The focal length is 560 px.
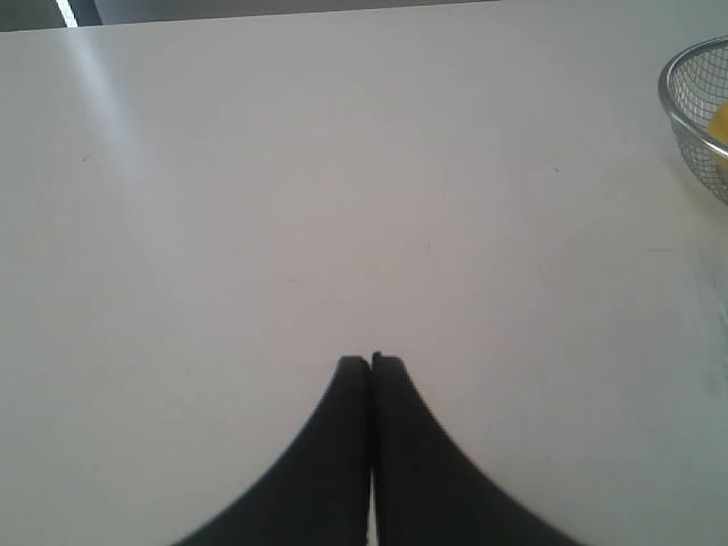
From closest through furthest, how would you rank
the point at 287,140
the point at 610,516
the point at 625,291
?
the point at 610,516 < the point at 625,291 < the point at 287,140

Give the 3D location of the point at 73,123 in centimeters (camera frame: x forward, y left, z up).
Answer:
(49.7, 25.4, 10.9)

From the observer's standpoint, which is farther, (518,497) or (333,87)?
(333,87)

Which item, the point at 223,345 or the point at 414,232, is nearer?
the point at 223,345

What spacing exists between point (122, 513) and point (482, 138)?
34.8 centimetres

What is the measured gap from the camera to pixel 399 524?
6.3cm

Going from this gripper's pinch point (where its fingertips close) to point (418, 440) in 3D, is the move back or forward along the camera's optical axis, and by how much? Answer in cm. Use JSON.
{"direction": "back", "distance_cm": 3.7}

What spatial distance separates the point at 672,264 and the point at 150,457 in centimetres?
29.5

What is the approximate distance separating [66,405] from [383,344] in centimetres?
15.6

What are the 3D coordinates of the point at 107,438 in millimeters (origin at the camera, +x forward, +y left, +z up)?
(256, 115, -86)

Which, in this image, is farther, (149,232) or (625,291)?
(149,232)

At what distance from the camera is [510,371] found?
0.274 metres

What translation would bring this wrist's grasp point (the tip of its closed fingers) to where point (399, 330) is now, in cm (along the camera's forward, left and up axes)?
(17.7, -1.8, -1.2)

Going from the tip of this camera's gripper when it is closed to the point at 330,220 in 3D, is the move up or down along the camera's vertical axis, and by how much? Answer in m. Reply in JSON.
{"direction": "up", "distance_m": 0.050}

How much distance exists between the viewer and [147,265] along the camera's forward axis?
34.6cm

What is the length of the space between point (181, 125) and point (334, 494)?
0.464 meters

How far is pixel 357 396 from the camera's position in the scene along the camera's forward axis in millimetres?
96

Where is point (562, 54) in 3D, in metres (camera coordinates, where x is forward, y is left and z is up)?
(0.548, -0.194, 0.188)

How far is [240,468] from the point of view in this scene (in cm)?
24.2

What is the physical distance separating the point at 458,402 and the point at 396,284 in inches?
3.29

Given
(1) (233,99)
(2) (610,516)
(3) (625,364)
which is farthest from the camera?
(1) (233,99)

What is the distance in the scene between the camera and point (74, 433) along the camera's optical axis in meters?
0.258

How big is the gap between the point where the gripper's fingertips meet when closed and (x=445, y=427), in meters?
0.146

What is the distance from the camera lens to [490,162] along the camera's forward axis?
418 mm

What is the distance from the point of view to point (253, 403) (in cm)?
26.7

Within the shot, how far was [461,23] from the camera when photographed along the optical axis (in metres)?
0.632

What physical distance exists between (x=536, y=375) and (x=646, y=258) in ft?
0.379
